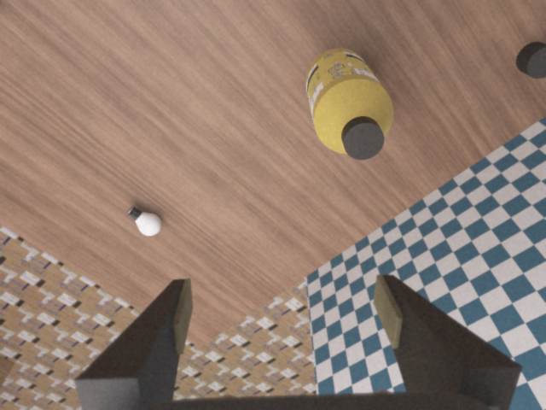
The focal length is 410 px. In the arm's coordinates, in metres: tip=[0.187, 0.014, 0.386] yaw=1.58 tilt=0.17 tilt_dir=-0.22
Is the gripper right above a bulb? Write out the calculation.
Bulb: pixel (145, 221)
Spot straight below the gripper: (276, 67)
Gap right in the image: about -0.159 m
Gap up in the image: about -0.179 m
Image right, in the arm's axes = (cos(yaw), sin(yaw)) = (cos(1.58), sin(1.58)) = (-0.009, 1.000)
Image up, in the arm's axes = (-sin(yaw), cos(yaw)) = (-1.000, -0.009)
Move = gap right * image right + gap up * image up = -0.159 * (-0.009, 1.000) + (-0.179) * (-1.000, -0.009) = (0.180, -0.157) m
Target = tip + move = (0.187, 0.014) + (0.180, -0.157) = (0.367, -0.143) m
Distance to move = sqrt(0.180^2 + (-0.157)^2) = 0.239 m
Lined up (within 0.02 m)? 0.239 >= 0.02, so no
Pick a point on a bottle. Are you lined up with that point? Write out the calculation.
Bottle: pixel (348, 104)
Spot straight below the gripper: (276, 67)
Gap right in the image: about 0.054 m
Gap up in the image: about 0.006 m (measured in the arm's xy plane; from this camera angle, the point appears below the landing spot)
Image right, in the arm's axes = (cos(yaw), sin(yaw)) = (cos(1.58), sin(1.58)) = (-0.009, 1.000)
Image up, in the arm's axes = (-sin(yaw), cos(yaw)) = (-1.000, -0.009)
Move = gap right * image right + gap up * image up = 0.054 * (-0.009, 1.000) + 0.006 * (-1.000, -0.009) = (-0.006, 0.054) m
Target = tip + move = (0.187, 0.014) + (-0.006, 0.054) = (0.181, 0.068) m
Distance to move = sqrt((-0.006)^2 + 0.054^2) = 0.054 m
Lined up (within 0.02 m)? 0.054 >= 0.02, so no
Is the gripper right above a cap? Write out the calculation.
Cap: pixel (532, 60)
Spot straight below the gripper: (276, 67)
Gap right in the image: about 0.248 m
Gap up in the image: about 0.015 m
Image right, in the arm's axes = (cos(yaw), sin(yaw)) = (cos(1.58), sin(1.58)) = (-0.009, 1.000)
Image up, in the arm's axes = (-sin(yaw), cos(yaw)) = (-1.000, -0.009)
Move = gap right * image right + gap up * image up = 0.248 * (-0.009, 1.000) + 0.015 * (-1.000, -0.009) = (-0.017, 0.248) m
Target = tip + move = (0.187, 0.014) + (-0.017, 0.248) = (0.170, 0.262) m
Distance to move = sqrt((-0.017)^2 + 0.248^2) = 0.249 m
Lined up (within 0.02 m)? 0.249 >= 0.02, so no
